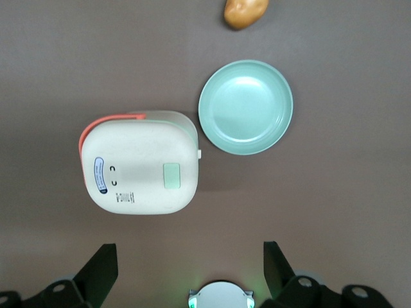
Sideways adjustment for the cooker at <139, 162> (inches)? Return JSON. Positive means right.
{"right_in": -3.9}
How far the fingers are from the button at <172, 176> (inches)? Return JSON.
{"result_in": 9.8}
Along the line the hand is pointing, how far ahead of the fingertips does the cooker at <139, 162> lie (inches)? Return JSON.
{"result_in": 9.4}
